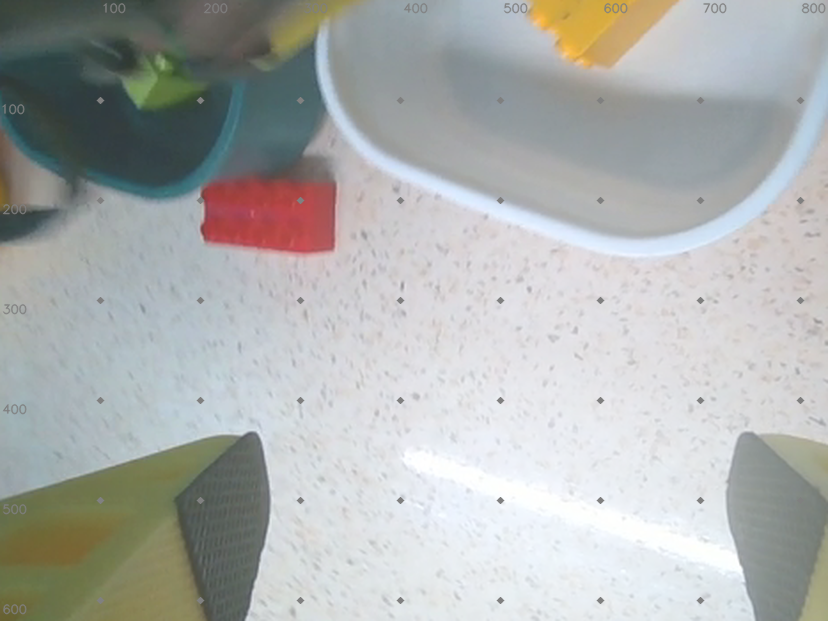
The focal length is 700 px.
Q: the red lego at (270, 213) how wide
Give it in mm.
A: 33
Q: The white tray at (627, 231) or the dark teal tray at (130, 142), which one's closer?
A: white tray
